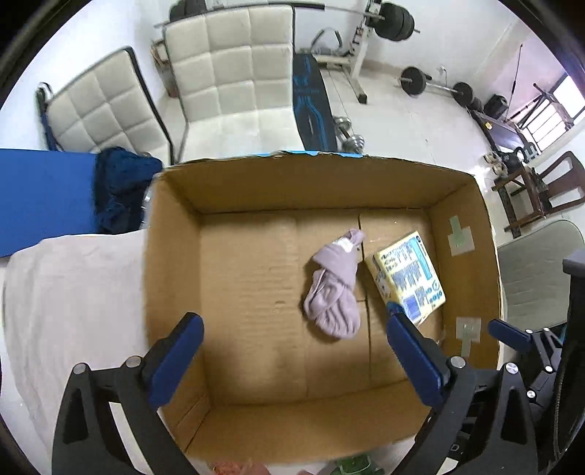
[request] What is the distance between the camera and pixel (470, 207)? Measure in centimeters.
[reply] Around 20.0cm
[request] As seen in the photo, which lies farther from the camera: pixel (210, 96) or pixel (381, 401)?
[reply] Pixel (210, 96)
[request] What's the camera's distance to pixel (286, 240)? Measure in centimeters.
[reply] Around 25.9cm
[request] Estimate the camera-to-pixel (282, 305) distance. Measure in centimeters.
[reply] Around 24.3cm
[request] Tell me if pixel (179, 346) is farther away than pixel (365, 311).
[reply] No
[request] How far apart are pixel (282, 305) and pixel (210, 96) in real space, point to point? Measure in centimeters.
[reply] Around 72.0cm
